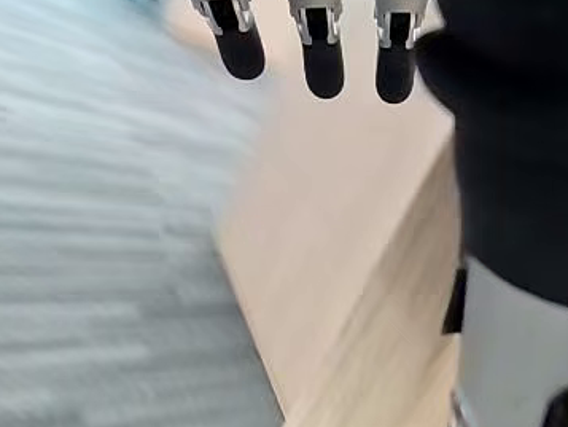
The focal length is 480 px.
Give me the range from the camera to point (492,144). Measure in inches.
2.5 inches

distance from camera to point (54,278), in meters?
1.063 meters

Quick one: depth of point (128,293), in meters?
1.090 meters

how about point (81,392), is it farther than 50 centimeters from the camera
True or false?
true

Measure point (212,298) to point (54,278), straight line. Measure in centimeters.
30.9 centimeters

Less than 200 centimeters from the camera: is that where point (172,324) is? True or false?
true

